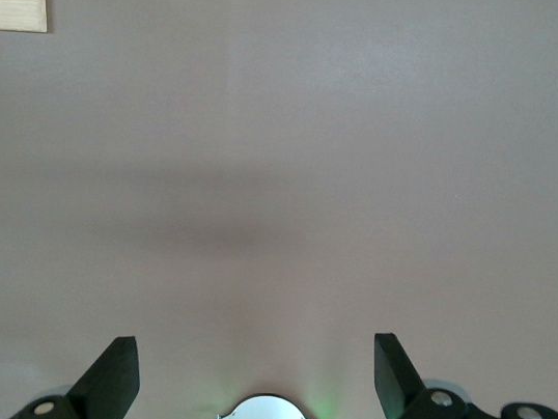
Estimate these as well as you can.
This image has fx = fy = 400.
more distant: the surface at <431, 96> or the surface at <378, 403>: the surface at <378, 403>
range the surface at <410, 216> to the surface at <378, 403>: 357 millimetres
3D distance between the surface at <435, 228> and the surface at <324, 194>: 190 millimetres
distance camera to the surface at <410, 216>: 647 millimetres
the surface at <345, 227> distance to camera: 658 millimetres
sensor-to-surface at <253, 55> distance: 598 millimetres
